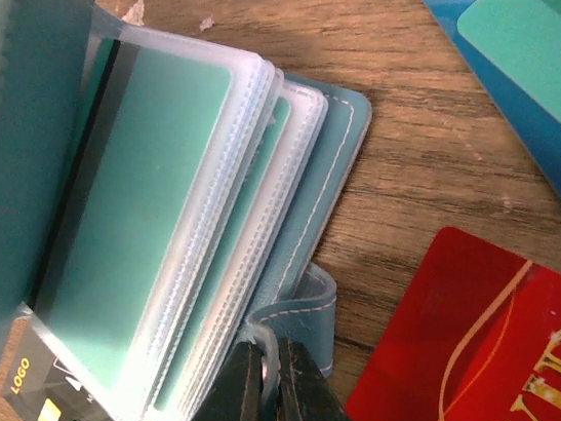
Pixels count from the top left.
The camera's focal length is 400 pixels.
Prompt: Sideways move to line up with the teal card at pixel 142,211, please. Reply in plain English.
Response: 2.9 cm to the left to line up with the teal card at pixel 142,211.

Prompt: Does the black card at pixel 44,391 lie closer than 24 cm to the tips of the claw?
Response: yes

Prompt: How much farther forward along the gripper's pointing direction is the teal card at pixel 142,211 than the fingertips? Reply in plain English.
Response: Something like 1.1 cm.

